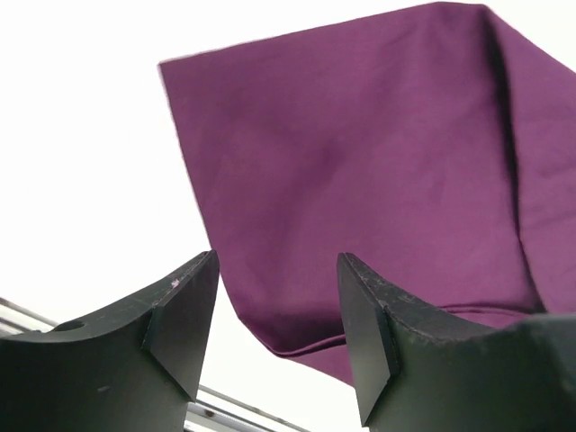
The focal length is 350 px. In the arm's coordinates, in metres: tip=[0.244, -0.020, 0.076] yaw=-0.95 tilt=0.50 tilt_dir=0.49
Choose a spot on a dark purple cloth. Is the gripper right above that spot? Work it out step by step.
Dark purple cloth: pixel (402, 139)
Where the gripper would land: (272, 207)
Gap right in the picture: about 0.072 m
Gap up in the picture: about 0.039 m
Picture right, in the arm's axes = (cos(yaw), sin(yaw)) = (cos(-0.95), sin(-0.95)) = (0.582, -0.813)
Picture up, in the arm's axes = (-sin(yaw), cos(yaw)) = (0.813, 0.582)
Move = gap right * picture right + gap up * picture up = 0.072 * (0.582, -0.813) + 0.039 * (0.813, 0.582) = (0.074, -0.036) m
Target = tip + move = (0.244, -0.020) + (0.074, -0.036) = (0.318, -0.056) m
Distance to move = sqrt(0.074^2 + (-0.036)^2) = 0.082 m
Lined up (within 0.02 m)? 0.082 >= 0.02, so no
